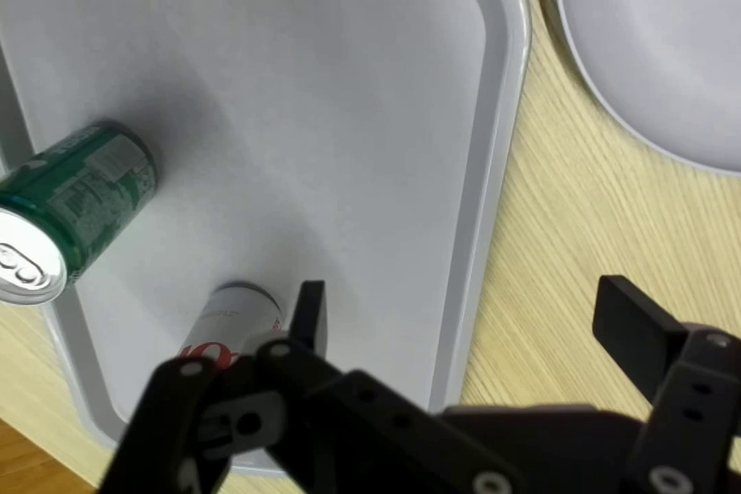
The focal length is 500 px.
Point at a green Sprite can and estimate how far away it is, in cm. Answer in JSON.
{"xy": [73, 186], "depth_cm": 23.7}
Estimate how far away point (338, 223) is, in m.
0.320
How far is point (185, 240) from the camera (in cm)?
33.6
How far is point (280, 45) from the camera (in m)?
0.268
